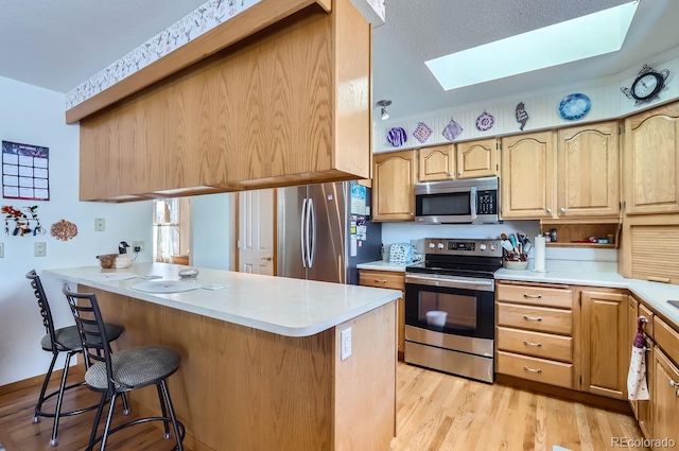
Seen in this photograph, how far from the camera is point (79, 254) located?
2699 millimetres

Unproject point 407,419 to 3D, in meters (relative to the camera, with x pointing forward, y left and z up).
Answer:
(2.10, -0.45, -1.26)

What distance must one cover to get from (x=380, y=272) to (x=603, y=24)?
2420 mm

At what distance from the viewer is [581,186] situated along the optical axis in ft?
8.27

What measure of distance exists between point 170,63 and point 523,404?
10.3 feet

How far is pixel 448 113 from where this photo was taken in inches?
120

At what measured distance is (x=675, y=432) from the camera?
1.38m

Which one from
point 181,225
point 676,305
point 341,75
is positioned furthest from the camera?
point 181,225

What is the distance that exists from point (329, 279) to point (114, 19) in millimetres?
2444

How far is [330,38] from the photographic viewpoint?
50.8 inches

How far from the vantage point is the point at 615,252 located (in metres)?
2.63

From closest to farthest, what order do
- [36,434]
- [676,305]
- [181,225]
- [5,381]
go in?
[676,305] → [36,434] → [5,381] → [181,225]

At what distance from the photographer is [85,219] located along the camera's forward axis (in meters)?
2.75

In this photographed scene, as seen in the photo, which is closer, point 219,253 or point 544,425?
point 544,425

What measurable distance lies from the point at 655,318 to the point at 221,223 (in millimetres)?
4026

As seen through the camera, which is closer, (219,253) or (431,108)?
(431,108)

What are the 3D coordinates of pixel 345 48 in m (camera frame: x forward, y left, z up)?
(1.34, -0.02, 0.73)

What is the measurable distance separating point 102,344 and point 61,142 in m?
2.12

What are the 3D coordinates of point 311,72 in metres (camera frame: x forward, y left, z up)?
(1.34, 0.12, 0.63)

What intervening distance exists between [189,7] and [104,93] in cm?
104

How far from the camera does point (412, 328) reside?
9.69ft

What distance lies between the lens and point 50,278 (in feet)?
8.43

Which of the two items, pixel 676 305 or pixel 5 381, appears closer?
pixel 676 305
